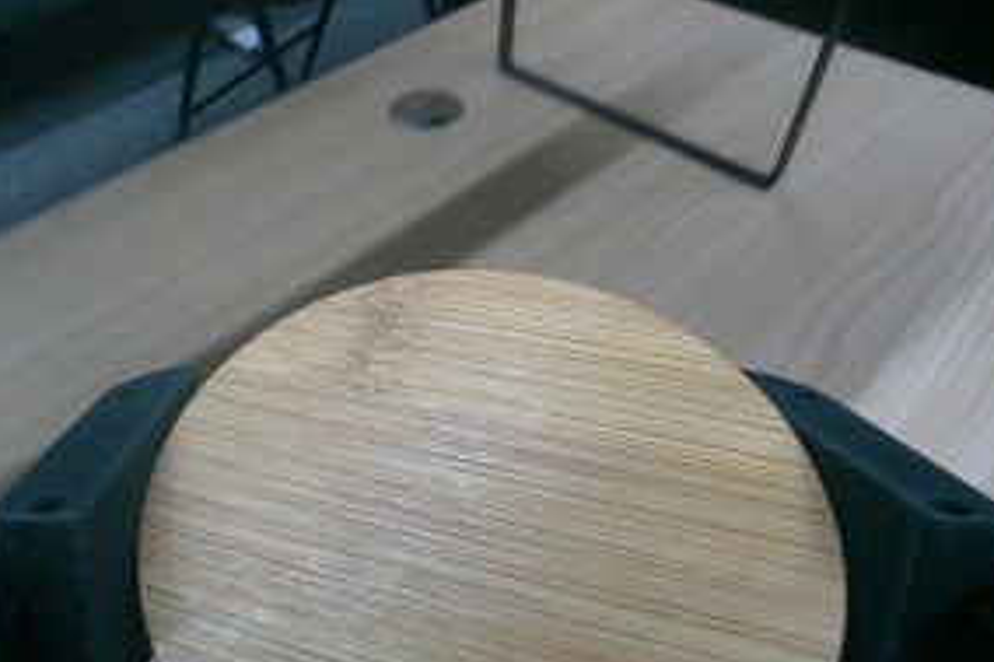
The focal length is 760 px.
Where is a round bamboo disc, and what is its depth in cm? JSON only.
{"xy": [495, 555], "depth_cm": 7.4}
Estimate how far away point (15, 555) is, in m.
0.068
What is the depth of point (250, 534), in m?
0.078
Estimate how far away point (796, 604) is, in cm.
7.1
